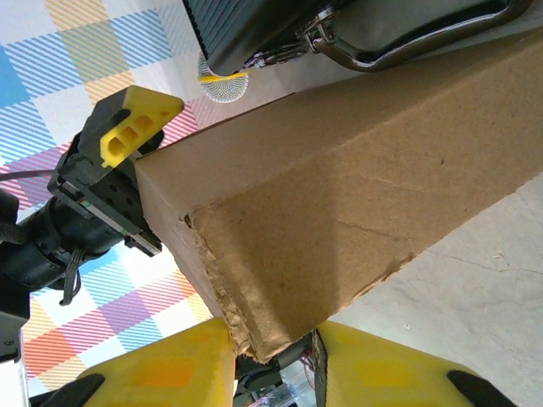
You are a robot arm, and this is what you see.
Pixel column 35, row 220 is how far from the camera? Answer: 26.3cm
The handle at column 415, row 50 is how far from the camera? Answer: 16.3cm
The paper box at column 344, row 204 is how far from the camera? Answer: 8.4cm
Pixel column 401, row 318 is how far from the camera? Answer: 29.5cm
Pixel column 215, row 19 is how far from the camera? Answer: 20.8cm
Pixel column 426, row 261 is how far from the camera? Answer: 23.4cm
